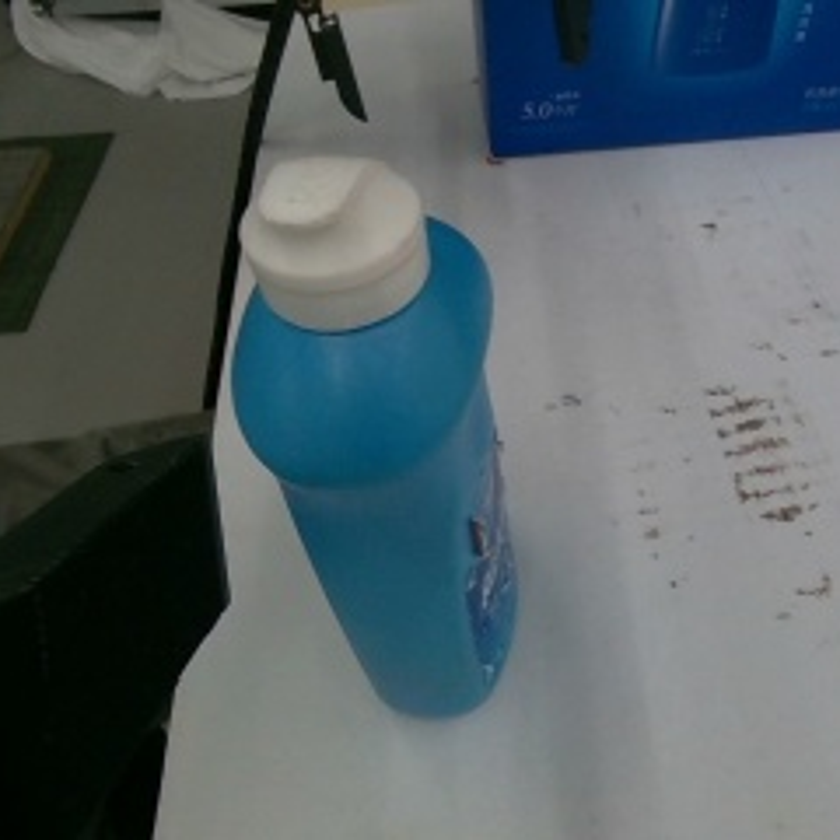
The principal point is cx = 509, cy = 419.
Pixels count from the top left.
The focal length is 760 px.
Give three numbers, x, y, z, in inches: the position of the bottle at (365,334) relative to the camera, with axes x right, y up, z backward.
[-1.0, 0.6, -5.5]
